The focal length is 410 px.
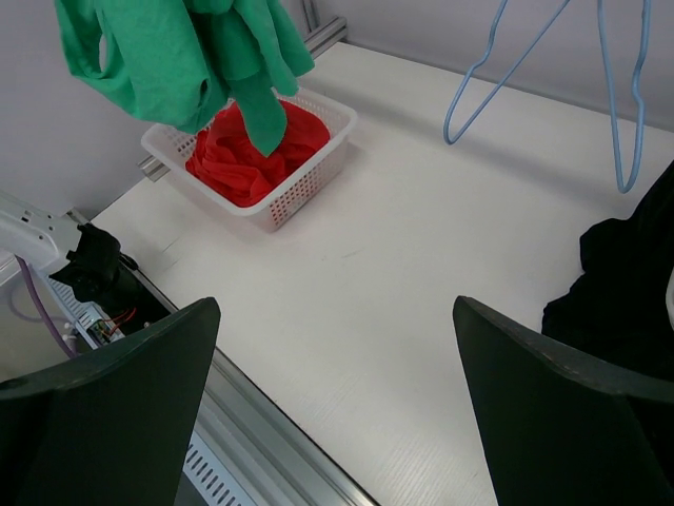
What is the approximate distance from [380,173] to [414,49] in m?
0.384

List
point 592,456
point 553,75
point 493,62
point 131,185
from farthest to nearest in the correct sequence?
point 131,185
point 493,62
point 553,75
point 592,456

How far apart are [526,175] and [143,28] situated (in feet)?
1.856

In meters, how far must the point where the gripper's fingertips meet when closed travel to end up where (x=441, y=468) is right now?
0.391

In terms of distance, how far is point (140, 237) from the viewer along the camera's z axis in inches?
29.99

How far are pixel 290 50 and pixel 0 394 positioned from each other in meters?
0.485

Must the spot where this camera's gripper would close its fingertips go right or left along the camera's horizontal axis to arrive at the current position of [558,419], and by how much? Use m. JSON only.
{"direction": "right", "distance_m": 0.045}

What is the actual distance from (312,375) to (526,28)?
69.1cm

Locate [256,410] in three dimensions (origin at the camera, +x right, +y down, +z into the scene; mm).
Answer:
(-106, 196, 529)

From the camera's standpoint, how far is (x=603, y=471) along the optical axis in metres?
0.067

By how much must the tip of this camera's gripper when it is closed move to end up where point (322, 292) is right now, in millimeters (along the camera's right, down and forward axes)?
(-22, 33, 463)

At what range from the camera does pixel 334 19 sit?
1006 mm

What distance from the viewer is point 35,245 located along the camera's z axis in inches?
19.86

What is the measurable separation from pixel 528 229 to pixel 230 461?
515mm

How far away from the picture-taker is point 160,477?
103 millimetres

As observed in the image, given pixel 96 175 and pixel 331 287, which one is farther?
pixel 96 175

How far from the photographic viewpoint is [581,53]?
2.248 ft

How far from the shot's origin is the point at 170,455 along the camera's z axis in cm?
10.8

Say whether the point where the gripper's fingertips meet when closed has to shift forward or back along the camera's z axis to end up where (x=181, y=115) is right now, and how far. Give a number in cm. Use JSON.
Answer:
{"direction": "forward", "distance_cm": 25.5}

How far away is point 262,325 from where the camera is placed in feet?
1.974

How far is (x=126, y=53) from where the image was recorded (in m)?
0.366

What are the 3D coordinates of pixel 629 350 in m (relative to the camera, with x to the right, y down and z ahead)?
(0.305, 0.096, 0.427)

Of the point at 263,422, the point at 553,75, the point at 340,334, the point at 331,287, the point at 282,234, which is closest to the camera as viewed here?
the point at 263,422

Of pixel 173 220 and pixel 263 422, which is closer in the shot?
pixel 263 422

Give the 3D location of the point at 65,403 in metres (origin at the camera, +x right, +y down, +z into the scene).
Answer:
(-0.046, 0.024, 0.068)

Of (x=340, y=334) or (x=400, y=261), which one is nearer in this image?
(x=340, y=334)

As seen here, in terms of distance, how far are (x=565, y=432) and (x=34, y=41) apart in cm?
88.4
